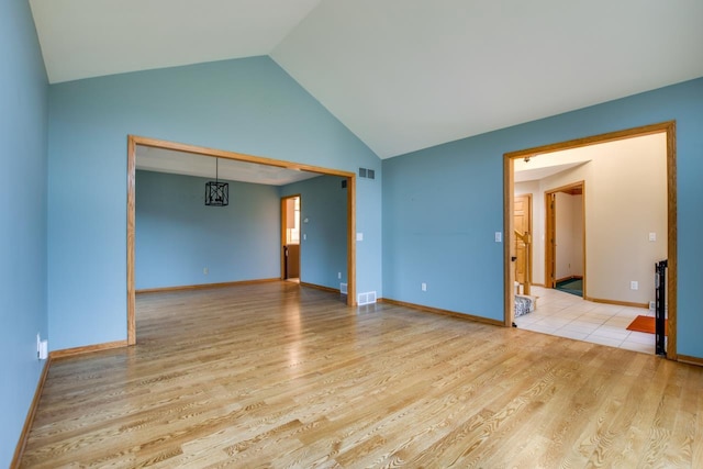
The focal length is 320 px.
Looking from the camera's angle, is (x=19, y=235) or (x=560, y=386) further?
(x=560, y=386)

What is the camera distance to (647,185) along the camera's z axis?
491 cm

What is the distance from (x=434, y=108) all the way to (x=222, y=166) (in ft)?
13.8

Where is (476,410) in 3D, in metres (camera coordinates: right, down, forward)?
(0.79, 1.12, 2.01)

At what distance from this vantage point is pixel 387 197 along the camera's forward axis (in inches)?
215

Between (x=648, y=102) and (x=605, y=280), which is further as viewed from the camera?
(x=605, y=280)

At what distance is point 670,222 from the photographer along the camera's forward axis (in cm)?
288

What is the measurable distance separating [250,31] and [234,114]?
945mm

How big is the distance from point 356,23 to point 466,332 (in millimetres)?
3609

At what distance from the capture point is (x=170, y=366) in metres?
2.71

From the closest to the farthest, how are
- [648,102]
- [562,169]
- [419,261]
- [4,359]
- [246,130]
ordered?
1. [4,359]
2. [648,102]
3. [246,130]
4. [419,261]
5. [562,169]

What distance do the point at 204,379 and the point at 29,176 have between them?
5.88ft

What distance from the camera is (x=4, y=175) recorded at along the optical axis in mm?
1380

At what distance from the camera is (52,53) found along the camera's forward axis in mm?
2531

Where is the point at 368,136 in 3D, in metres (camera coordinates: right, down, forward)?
(0.27, -1.57, 5.08)

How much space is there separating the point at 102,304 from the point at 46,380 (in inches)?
32.4

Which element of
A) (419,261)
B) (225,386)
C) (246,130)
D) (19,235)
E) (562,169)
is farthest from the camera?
(562,169)

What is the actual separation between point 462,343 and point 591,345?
1.30 m

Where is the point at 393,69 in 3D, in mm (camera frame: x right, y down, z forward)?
(493, -1921, 3686)

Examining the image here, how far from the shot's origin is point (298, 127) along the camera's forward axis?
4473mm

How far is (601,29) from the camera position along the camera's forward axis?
255 centimetres

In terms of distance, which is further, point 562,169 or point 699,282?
point 562,169

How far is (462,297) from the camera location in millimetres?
4383
